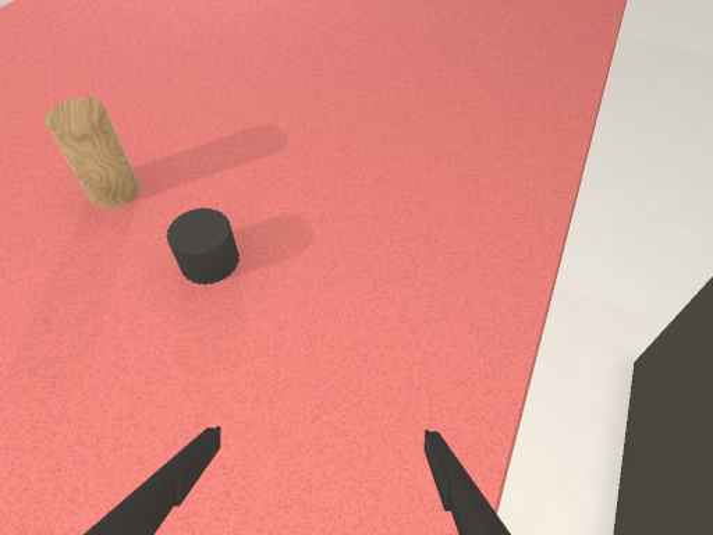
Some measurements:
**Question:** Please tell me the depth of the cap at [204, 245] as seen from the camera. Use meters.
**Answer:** about 0.309 m

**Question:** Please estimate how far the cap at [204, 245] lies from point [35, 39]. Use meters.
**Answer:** about 0.387 m

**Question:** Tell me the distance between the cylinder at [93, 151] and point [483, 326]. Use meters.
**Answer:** about 0.276 m

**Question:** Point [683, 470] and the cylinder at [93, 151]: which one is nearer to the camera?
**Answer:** the cylinder at [93, 151]

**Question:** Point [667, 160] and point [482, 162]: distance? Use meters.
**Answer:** about 1.369 m

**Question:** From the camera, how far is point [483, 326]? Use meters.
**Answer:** about 0.309 m

